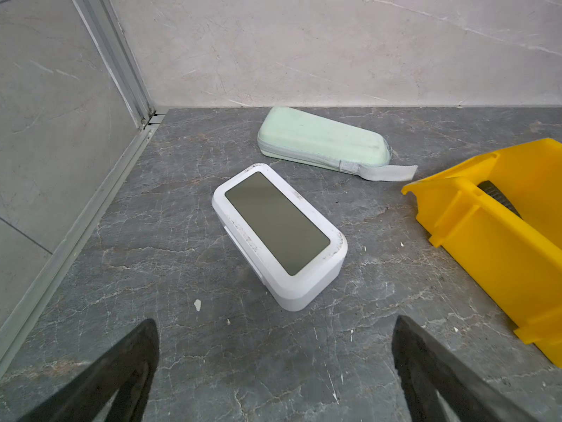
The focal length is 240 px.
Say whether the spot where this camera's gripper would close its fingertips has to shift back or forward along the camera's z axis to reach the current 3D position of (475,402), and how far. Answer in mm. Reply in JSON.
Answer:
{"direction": "back", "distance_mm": 35}

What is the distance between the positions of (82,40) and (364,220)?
484 millimetres

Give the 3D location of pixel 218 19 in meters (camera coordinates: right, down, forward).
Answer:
(-0.102, -0.291, 0.370)

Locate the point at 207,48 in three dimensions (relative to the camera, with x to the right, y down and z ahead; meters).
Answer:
(-0.130, -0.267, 0.401)

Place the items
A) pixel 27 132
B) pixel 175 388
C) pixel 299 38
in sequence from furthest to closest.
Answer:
pixel 299 38
pixel 27 132
pixel 175 388

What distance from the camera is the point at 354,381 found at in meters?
0.188

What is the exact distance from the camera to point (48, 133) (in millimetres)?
305

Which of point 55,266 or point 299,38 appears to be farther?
point 299,38

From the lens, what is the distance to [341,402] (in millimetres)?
181

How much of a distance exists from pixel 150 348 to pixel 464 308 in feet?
0.817

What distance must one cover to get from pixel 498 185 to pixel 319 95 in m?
0.306

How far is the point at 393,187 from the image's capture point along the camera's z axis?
0.995 feet

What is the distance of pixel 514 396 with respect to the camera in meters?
0.180

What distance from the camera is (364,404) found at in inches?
7.06

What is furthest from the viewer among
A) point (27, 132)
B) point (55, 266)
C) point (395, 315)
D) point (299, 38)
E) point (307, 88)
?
point (307, 88)

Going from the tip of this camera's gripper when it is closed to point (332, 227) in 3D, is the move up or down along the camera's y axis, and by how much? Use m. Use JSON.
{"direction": "up", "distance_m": 0.034}

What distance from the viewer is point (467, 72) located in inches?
15.89

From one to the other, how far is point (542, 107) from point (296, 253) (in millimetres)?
560

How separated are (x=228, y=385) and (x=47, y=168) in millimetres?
346

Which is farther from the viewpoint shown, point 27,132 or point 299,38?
point 299,38

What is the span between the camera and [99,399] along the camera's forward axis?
0.214 feet

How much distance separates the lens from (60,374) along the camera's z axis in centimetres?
19.6

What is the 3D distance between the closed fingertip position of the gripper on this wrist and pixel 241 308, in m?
0.136

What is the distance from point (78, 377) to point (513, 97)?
0.642 m

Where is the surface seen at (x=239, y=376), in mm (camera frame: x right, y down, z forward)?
(-33, 123, 192)

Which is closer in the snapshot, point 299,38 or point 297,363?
point 297,363

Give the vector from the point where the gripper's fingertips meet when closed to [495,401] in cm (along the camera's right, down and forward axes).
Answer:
(5.5, -0.4, -3.6)
